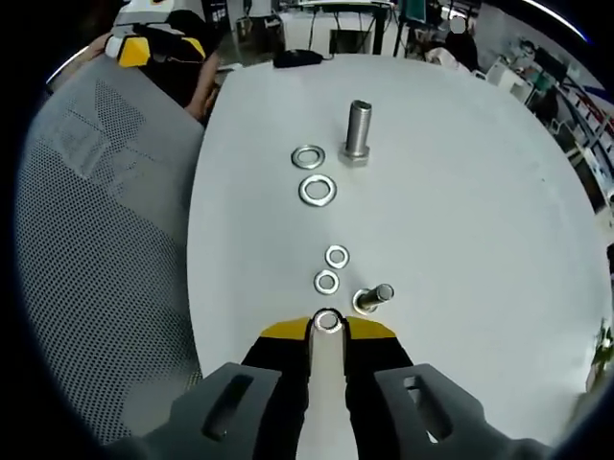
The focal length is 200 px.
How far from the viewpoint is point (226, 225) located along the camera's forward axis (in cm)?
17.9

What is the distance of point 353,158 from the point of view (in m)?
0.19

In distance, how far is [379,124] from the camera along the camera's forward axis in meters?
0.24

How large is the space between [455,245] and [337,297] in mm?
123

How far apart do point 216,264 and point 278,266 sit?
0.06 meters

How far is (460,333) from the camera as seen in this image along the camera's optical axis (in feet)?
0.42

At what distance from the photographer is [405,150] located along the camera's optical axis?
215 millimetres

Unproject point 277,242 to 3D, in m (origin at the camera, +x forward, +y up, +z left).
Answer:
(0.170, -0.012, 0.035)

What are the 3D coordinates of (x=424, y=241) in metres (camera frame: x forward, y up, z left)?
(0.166, -0.011, -0.095)

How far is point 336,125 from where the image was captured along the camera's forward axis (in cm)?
23.6

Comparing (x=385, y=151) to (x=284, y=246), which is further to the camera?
(x=385, y=151)

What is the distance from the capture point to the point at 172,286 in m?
0.16

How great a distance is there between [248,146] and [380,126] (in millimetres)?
171

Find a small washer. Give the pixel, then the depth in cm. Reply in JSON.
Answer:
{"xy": [327, 321], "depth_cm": 12.4}

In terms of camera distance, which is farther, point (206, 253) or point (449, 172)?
point (449, 172)

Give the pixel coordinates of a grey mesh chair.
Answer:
(106, 240)

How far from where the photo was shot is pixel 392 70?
13.48 inches

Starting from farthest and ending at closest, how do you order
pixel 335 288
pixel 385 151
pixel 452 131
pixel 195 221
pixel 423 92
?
pixel 423 92
pixel 452 131
pixel 385 151
pixel 195 221
pixel 335 288

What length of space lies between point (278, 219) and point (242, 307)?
3.23 inches
